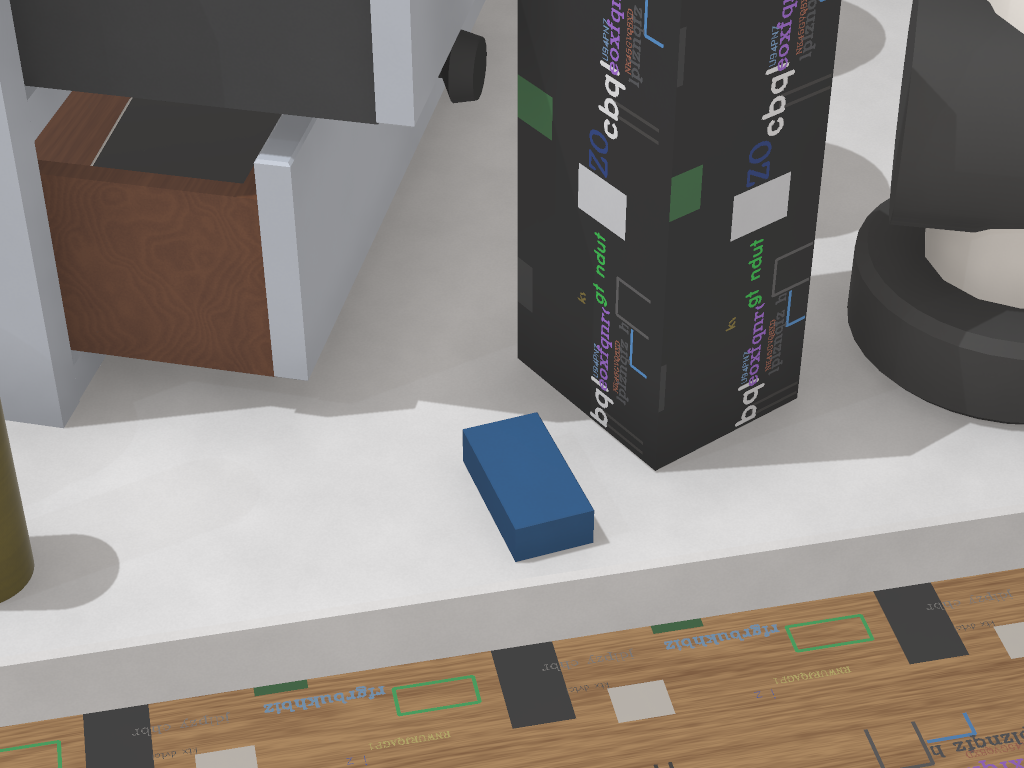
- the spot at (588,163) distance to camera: 63.5 cm.
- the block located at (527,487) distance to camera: 64.5 cm.
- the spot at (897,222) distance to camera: 68.0 cm.
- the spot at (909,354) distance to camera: 69.2 cm.
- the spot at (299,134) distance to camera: 64.5 cm.
